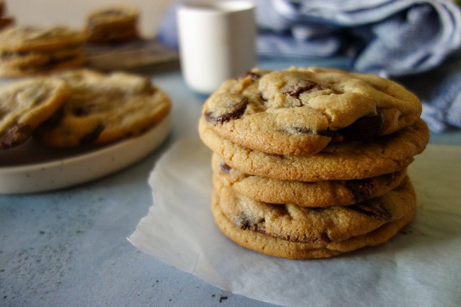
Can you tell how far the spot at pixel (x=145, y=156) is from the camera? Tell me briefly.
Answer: Estimated at 0.317 m.
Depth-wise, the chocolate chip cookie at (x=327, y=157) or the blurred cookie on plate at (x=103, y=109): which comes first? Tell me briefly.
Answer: I'd say the chocolate chip cookie.
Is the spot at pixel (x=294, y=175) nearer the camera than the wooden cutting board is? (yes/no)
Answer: Yes
